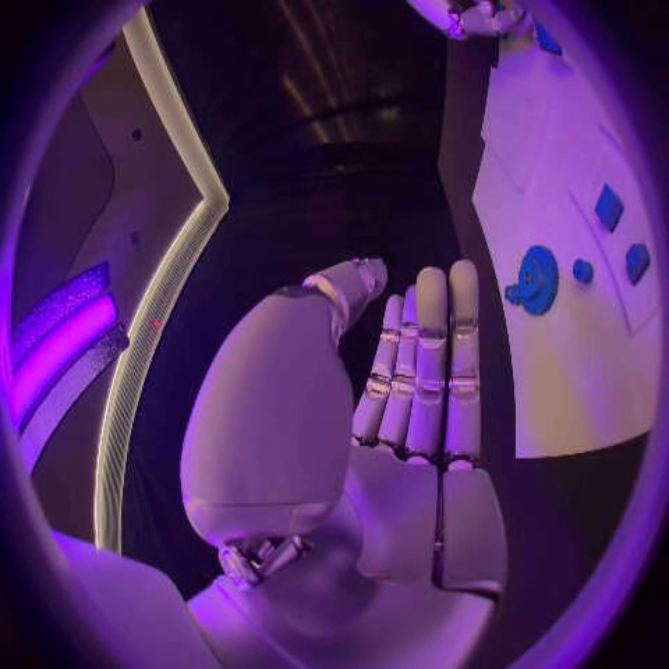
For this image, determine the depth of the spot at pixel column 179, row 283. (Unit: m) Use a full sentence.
The spot at pixel column 179, row 283 lies at roughly 1.037m from the camera.
